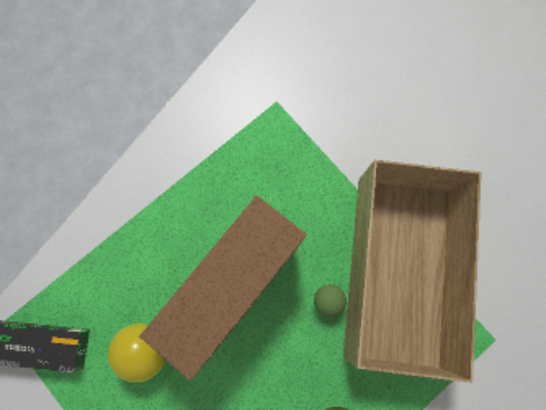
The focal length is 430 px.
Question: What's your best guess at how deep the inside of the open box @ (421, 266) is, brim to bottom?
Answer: 0.082 meters

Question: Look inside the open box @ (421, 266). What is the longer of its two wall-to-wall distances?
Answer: 0.227 meters

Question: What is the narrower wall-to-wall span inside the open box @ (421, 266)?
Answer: 0.116 meters

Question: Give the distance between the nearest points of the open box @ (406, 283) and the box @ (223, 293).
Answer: 0.072 meters

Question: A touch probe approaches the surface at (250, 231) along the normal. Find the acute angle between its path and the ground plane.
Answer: 90°

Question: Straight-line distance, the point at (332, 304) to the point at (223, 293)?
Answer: 0.156 meters

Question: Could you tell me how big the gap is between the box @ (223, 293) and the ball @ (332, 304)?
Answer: 0.052 meters

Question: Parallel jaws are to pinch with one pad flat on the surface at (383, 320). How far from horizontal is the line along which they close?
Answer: 90°

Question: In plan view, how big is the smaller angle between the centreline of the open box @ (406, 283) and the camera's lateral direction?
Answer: 83°

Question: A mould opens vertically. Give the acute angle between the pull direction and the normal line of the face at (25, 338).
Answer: 0°

